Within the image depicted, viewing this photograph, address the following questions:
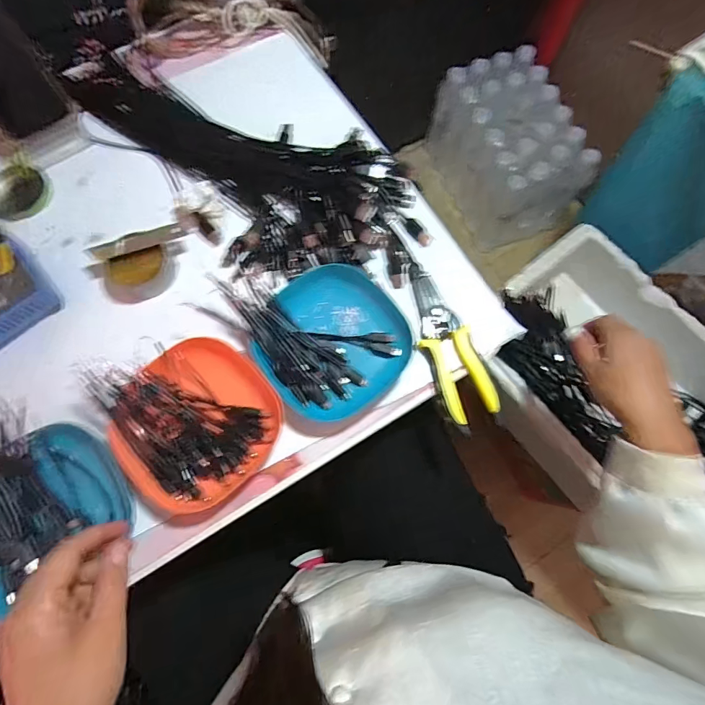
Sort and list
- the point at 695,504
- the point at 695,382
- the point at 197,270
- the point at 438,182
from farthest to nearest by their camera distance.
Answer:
the point at 438,182
the point at 695,382
the point at 197,270
the point at 695,504

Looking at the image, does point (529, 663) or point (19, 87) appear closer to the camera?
point (529, 663)

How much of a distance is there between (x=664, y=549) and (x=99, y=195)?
661 millimetres

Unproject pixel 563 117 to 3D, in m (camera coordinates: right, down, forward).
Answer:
(0.431, -0.481, 0.830)

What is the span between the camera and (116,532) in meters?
0.298

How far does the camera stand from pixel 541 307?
1.919 ft

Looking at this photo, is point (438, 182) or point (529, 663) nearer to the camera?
point (529, 663)

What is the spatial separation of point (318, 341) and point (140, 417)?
0.179 metres

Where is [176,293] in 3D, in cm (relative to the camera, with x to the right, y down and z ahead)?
(-18.7, -6.2, 43.0)

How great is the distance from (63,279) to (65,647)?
13.68 inches

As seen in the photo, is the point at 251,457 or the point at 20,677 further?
the point at 251,457

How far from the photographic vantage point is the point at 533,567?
79.7 cm

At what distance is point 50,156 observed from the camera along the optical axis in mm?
471

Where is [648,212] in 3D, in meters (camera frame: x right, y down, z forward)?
(0.432, -0.205, 0.594)

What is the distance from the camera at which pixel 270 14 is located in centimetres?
51.1

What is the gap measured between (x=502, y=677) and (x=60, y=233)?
1.839 ft

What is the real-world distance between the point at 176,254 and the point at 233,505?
266mm

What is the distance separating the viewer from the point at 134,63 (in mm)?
509

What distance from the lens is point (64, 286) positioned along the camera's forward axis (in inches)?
16.99

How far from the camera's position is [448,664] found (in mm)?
236

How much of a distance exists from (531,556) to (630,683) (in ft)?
2.197

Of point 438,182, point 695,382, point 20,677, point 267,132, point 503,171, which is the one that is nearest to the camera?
point 20,677

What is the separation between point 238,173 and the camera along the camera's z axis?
1.490 ft
